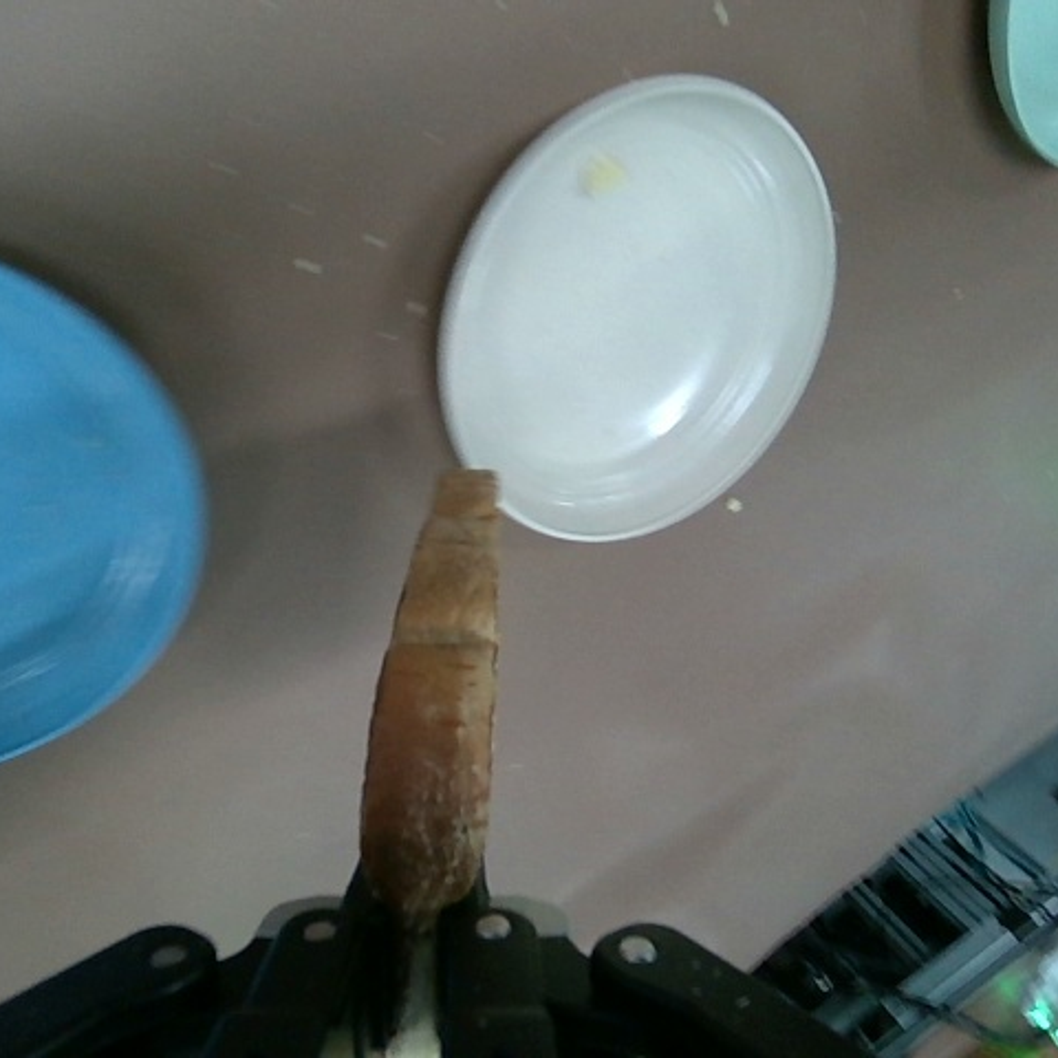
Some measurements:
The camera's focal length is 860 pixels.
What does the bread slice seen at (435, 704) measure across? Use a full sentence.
Width-wise, the bread slice seen at (435, 704) comes in at 1.8 centimetres.

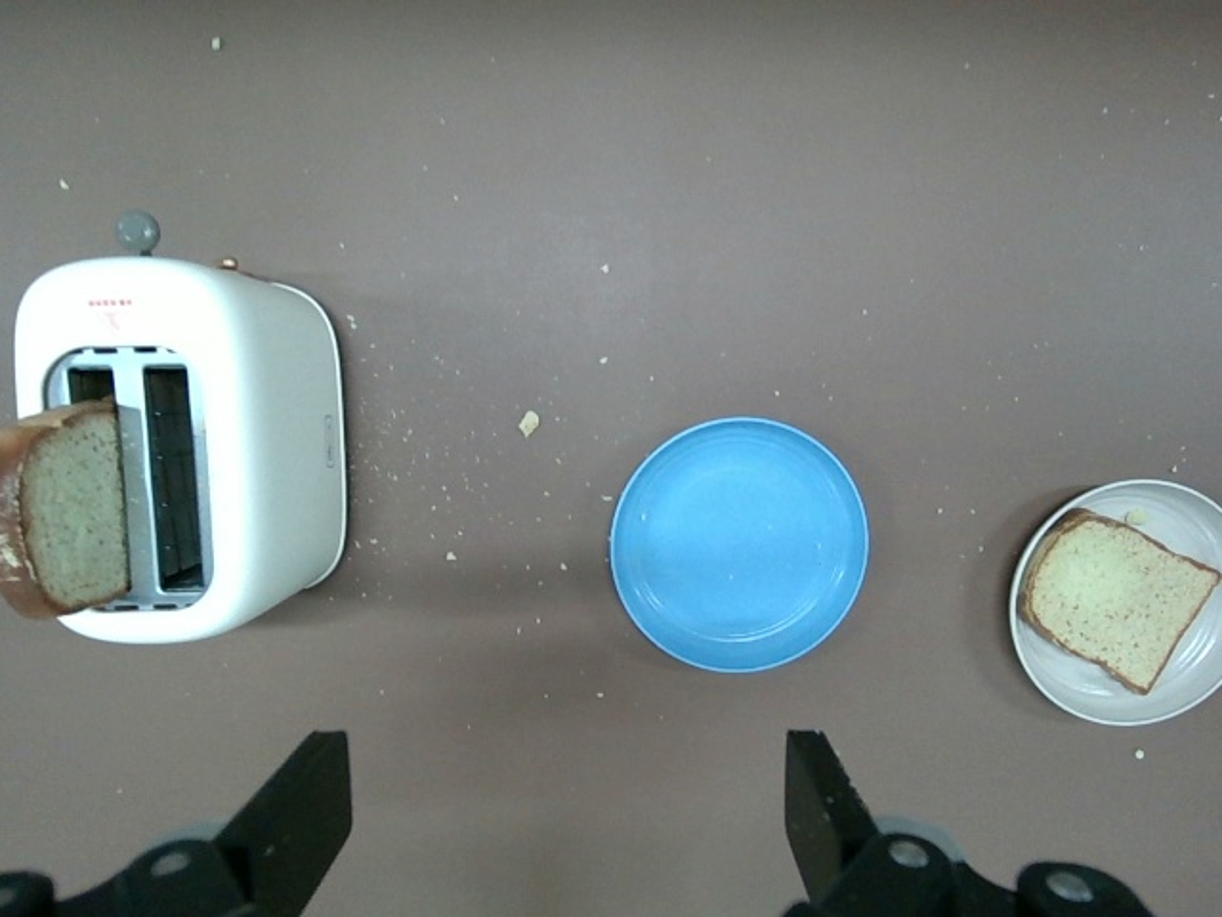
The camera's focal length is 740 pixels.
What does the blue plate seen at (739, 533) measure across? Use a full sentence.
Width-wise, the blue plate seen at (739, 533) comes in at 19.8 centimetres.

